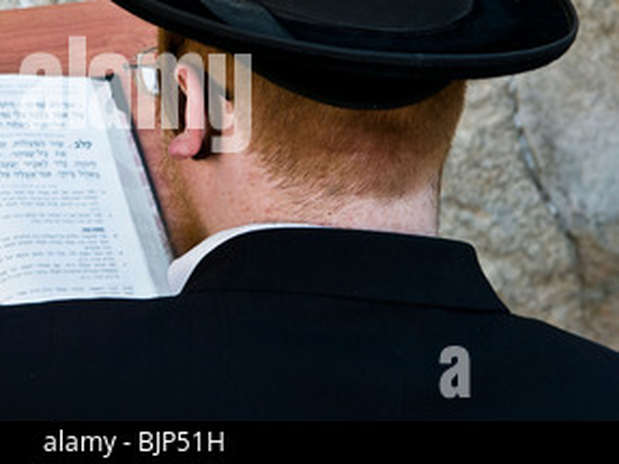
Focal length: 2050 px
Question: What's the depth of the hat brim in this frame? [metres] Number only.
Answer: 1.29

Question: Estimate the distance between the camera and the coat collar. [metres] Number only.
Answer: 1.30

